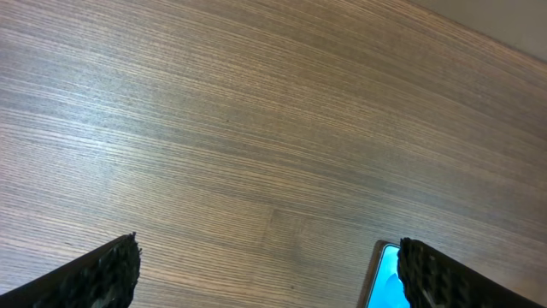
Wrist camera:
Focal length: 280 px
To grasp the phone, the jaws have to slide right.
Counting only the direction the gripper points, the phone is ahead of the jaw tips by 14.2 centimeters.
